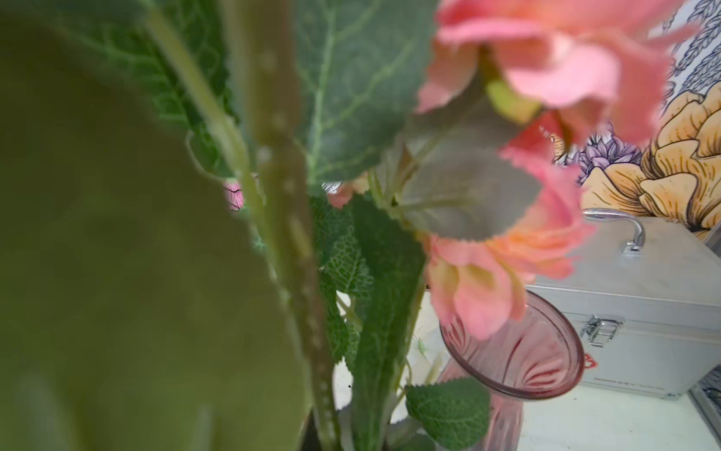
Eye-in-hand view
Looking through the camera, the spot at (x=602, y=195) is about forty-four centimetres away.
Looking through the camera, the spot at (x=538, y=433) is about thirty-seven centimetres away.
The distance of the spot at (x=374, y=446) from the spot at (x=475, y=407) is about five centimetres.
